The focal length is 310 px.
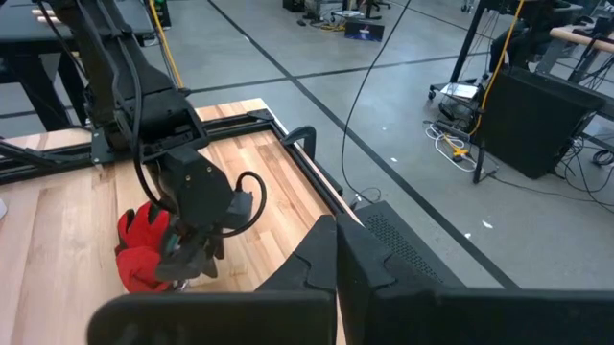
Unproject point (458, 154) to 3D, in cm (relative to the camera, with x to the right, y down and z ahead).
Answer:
(113.1, -14.7, 227.5)

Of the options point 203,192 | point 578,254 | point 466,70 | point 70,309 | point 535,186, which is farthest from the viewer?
point 466,70

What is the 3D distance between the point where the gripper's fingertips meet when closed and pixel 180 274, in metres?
0.324

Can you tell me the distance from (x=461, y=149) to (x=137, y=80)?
238.4 cm

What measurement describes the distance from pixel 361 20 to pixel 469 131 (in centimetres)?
273.7

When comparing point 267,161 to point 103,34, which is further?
point 267,161

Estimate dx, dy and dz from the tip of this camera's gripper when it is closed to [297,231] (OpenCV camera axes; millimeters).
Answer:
(-23, 91, 488)

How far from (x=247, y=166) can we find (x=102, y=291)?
1.227ft

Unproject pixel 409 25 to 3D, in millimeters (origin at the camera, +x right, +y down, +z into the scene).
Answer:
(1716, -2450, 5053)

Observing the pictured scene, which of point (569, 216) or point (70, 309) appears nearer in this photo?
point (70, 309)

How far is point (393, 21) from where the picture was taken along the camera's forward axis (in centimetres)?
497.1

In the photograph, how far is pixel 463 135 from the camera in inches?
95.04

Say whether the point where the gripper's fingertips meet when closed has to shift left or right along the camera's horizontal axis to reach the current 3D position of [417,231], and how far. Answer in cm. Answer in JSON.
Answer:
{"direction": "right", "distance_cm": 62.6}

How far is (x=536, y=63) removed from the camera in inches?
90.58

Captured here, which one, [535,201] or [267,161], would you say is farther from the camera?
[535,201]

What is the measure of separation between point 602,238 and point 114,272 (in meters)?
2.391

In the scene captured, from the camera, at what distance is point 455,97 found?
8.963ft

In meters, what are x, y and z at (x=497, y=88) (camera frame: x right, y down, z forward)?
(1.326, -0.592, 2.114)

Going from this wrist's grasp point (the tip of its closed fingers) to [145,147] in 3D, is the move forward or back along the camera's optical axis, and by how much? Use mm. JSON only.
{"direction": "forward", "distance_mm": 234}

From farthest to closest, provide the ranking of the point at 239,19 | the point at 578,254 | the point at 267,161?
the point at 239,19, the point at 578,254, the point at 267,161

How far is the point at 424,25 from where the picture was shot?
5104 mm

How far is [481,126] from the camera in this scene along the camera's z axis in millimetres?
2304

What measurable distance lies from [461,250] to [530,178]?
38.24 inches

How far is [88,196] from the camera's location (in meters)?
0.625

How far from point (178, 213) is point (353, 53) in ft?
13.044

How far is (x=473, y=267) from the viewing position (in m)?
1.568

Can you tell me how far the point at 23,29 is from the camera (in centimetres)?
91.3
